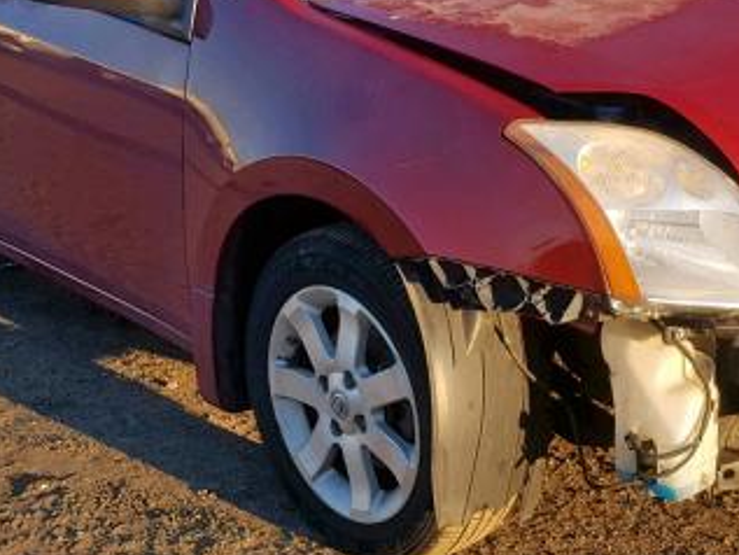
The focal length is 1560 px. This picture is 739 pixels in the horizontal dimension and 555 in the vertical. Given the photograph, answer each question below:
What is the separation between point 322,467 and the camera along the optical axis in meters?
3.66

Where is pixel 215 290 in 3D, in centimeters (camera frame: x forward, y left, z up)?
(378, 37, -3)

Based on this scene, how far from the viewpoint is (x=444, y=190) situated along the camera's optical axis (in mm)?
3127

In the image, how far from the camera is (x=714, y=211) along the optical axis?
3.00 metres

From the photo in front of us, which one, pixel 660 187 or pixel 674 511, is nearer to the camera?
pixel 660 187

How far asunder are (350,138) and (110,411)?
156 cm

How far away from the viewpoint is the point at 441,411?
3.23 meters

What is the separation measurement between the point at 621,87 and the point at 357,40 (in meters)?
0.63

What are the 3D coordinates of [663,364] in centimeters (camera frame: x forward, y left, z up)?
(308, -58, -17)

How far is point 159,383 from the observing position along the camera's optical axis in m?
4.69

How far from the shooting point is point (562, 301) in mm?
3013

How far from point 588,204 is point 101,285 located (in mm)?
1781

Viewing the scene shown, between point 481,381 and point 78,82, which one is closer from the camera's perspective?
point 481,381

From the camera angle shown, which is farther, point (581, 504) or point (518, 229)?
point (581, 504)

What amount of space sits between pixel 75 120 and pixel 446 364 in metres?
1.45

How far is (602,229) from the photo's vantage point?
2.95 m

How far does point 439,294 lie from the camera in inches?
126

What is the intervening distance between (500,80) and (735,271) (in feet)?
2.02

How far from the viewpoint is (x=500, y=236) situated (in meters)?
3.05

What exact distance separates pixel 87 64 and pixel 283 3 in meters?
0.72

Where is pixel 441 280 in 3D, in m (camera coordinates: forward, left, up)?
(3.16, -0.15, -0.01)
